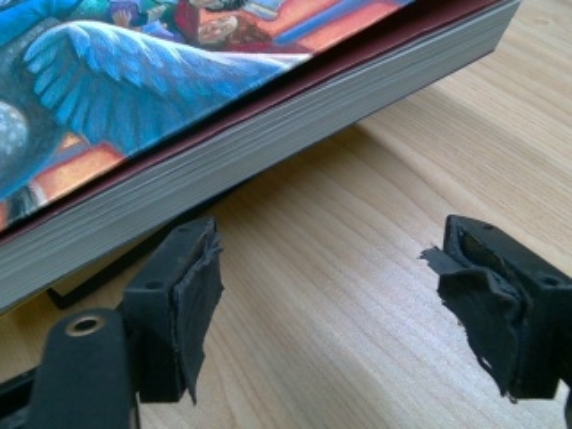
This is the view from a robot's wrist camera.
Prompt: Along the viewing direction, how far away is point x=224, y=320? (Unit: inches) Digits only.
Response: 5.6

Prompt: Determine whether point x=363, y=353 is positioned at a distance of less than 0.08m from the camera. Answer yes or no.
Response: no

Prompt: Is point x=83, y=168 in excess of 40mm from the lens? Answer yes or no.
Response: yes

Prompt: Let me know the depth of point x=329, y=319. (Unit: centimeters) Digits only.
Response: 14.1

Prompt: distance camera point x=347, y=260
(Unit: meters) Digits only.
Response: 0.155

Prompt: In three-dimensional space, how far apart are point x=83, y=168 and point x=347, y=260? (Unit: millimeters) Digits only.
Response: 103

